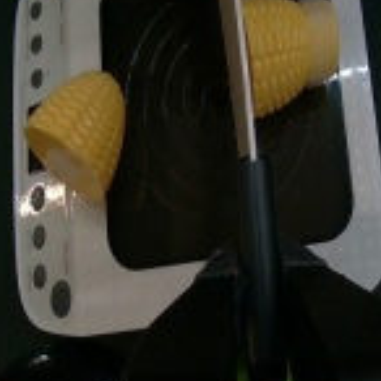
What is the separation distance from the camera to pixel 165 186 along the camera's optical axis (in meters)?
0.206

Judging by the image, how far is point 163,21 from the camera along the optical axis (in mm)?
218

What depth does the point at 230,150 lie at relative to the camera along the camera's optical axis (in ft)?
0.663

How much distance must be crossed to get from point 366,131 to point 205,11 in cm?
9.4

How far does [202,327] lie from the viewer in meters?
0.087

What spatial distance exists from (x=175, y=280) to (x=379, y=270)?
9.2cm

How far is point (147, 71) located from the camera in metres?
0.216

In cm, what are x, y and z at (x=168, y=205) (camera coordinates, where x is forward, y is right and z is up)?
(20.5, -1.0, -0.5)

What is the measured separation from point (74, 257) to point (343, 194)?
0.417 ft

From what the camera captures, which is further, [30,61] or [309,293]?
[30,61]

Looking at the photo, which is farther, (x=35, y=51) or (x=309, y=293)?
(x=35, y=51)

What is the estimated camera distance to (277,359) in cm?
10.8

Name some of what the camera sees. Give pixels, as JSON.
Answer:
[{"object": "knife", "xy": [239, 61]}]

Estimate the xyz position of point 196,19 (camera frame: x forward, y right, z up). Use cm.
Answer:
(21.6, 0.4, 6.6)

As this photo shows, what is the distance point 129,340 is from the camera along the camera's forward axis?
0.201 metres

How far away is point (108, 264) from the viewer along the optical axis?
0.627 ft

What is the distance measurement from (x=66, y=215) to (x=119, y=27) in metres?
0.079

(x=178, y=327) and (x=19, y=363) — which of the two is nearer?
(x=178, y=327)
